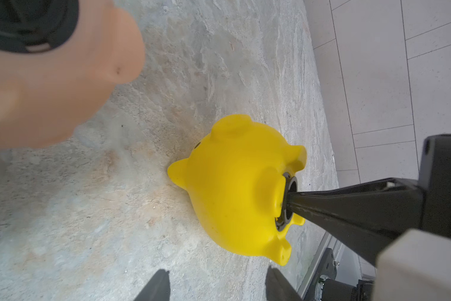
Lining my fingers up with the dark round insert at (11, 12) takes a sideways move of 2.6 inches left.
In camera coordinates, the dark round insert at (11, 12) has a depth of 2.5 inches.
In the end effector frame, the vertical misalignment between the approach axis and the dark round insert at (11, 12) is 3.9 inches up.
